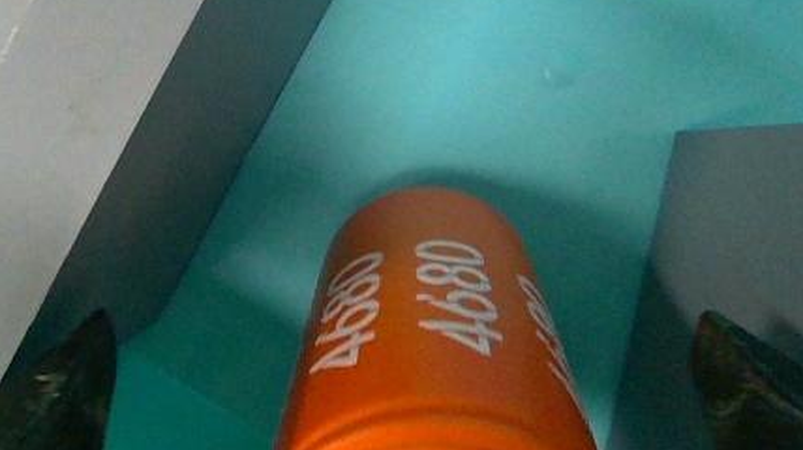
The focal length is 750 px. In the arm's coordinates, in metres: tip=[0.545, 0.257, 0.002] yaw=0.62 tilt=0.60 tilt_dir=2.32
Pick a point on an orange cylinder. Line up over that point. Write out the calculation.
Orange cylinder: pixel (449, 424)
Going straight down, the gripper lands at: (386, 330)
Offset right in the image ≈ 0.008 m
Offset up in the image ≈ -0.007 m
Image right, in the arm's axes = (cos(yaw), sin(yaw)) = (cos(0.62), sin(0.62)) = (0.814, 0.581)
Image up, in the arm's axes = (-sin(yaw), cos(yaw)) = (-0.581, 0.814)
Move = offset right * image right + offset up * image up = 0.008 * (0.814, 0.581) + (-0.007) * (-0.581, 0.814) = (0.011, -0.001) m
Goal = tip + move = (0.545, 0.257) + (0.011, -0.001) = (0.556, 0.256) m
Distance to move = sqrt(0.011^2 + (-0.001)^2) = 0.011 m
Already lined up (within 0.02 m)? 0.011 < 0.02, so yes
